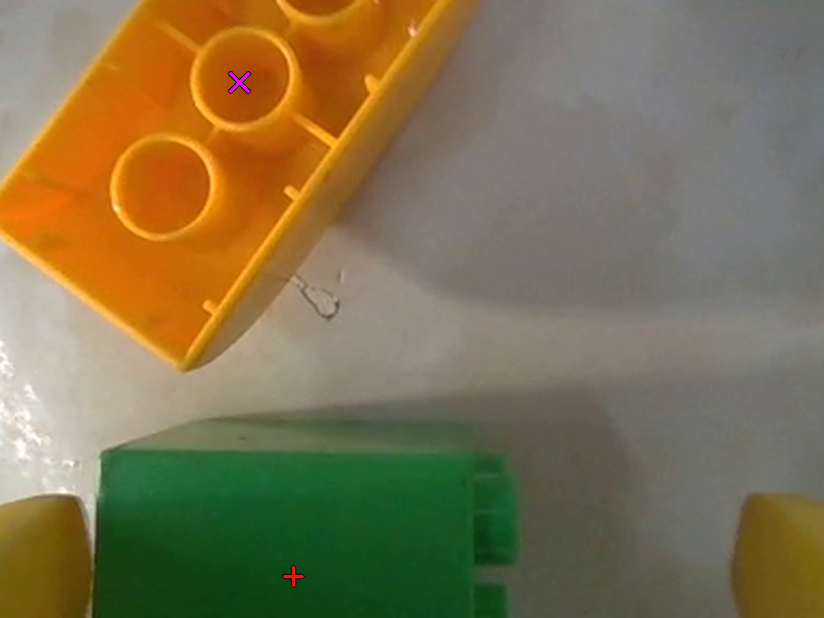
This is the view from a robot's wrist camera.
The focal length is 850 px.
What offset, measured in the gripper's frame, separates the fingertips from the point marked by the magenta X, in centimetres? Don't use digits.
left two centimetres, up four centimetres, forward three centimetres

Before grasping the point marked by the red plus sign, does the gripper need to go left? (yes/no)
yes

